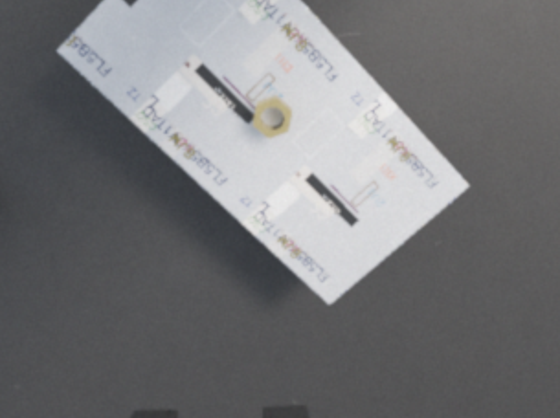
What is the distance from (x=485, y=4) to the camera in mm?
394

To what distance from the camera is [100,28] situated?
1.103 ft

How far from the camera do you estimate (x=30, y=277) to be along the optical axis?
17.94 inches

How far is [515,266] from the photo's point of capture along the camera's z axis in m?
0.46

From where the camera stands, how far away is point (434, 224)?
44.6 centimetres

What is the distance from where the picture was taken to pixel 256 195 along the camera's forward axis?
37.0 centimetres

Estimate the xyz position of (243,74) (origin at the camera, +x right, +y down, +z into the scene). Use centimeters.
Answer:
(-1.9, -7.2, 34.5)

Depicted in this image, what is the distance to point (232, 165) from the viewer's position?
1.192 ft

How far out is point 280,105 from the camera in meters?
0.34
